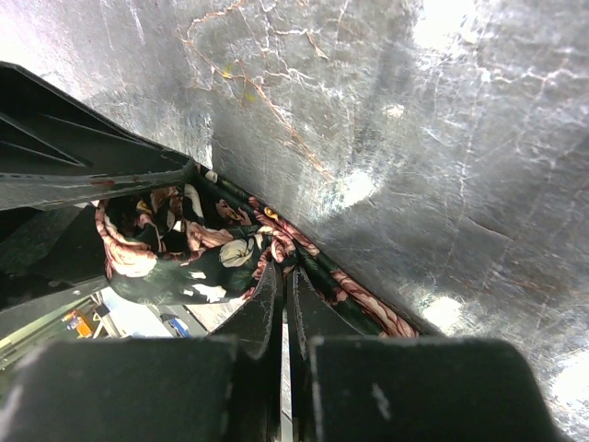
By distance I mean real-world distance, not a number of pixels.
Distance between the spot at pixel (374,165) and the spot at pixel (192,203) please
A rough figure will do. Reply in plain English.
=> The 3D distance between the spot at pixel (374,165) and the spot at pixel (192,203) comes to 8cm.
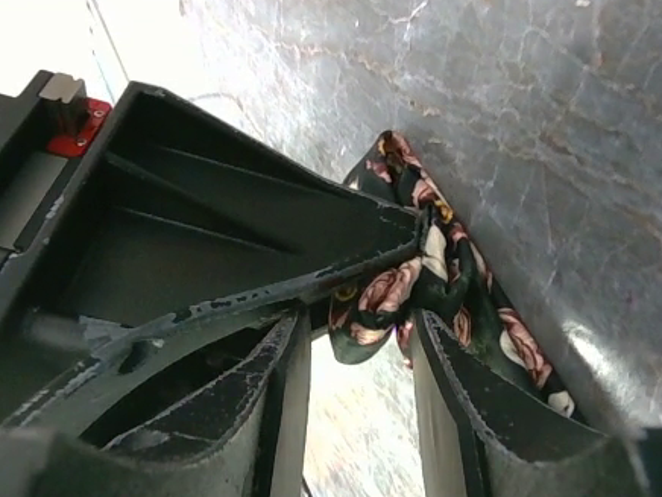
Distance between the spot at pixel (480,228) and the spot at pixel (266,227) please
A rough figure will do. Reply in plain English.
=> The 3D distance between the spot at pixel (480,228) and the spot at pixel (266,227) comes to 5cm.
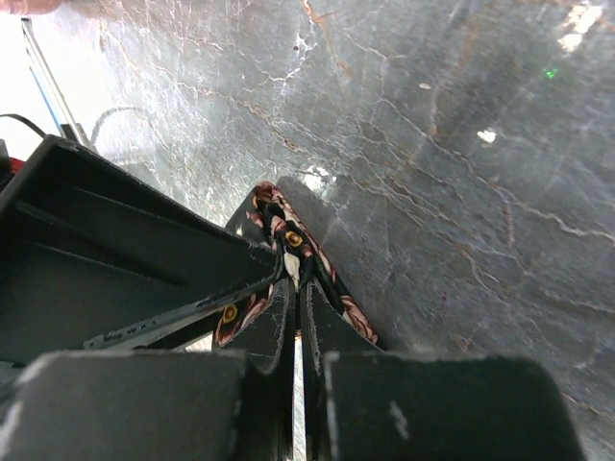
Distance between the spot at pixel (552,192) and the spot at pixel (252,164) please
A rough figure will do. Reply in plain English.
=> The 3D distance between the spot at pixel (552,192) and the spot at pixel (252,164) comes to 12cm.
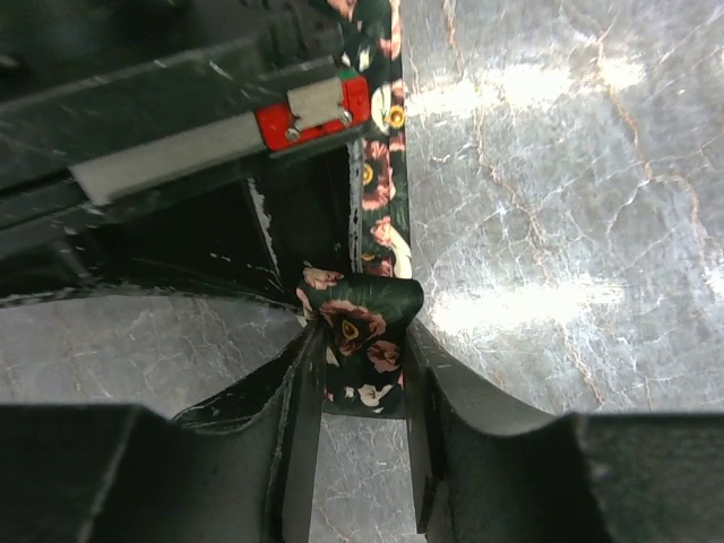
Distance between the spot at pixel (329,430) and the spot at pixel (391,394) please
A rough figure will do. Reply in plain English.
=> The 3D distance between the spot at pixel (329,430) and the spot at pixel (391,394) comes to 4cm.
